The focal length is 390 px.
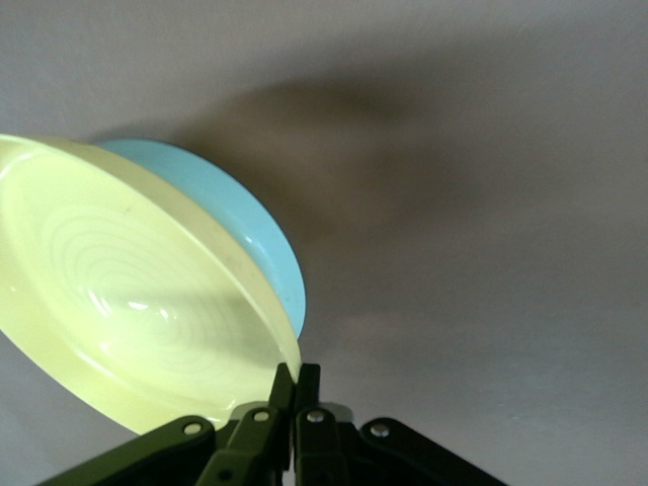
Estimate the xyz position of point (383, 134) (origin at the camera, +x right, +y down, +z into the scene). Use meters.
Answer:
(0.026, -0.050, 0.176)

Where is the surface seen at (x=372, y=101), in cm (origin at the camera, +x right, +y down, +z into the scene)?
(2.0, -6.2, 17.1)

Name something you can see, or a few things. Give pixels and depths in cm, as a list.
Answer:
- yellow plate (122, 294): 17.8 cm

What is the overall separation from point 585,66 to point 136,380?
25.1 centimetres

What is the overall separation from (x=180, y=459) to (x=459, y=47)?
168 mm

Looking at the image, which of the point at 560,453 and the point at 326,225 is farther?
the point at 560,453

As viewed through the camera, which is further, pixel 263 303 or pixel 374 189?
pixel 374 189

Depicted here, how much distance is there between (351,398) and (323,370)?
3.1 cm

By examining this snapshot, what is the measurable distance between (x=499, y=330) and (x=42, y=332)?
23.8cm

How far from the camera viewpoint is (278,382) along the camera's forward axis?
5.56 inches

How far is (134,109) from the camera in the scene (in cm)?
20.2

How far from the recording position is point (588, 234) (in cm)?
17.5

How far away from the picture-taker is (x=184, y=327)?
178mm

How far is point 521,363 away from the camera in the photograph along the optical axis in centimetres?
22.0

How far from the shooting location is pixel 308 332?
0.250 meters

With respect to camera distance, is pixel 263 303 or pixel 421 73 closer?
pixel 263 303

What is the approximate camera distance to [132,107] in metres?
0.202

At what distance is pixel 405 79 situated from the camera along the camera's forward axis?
0.163 meters
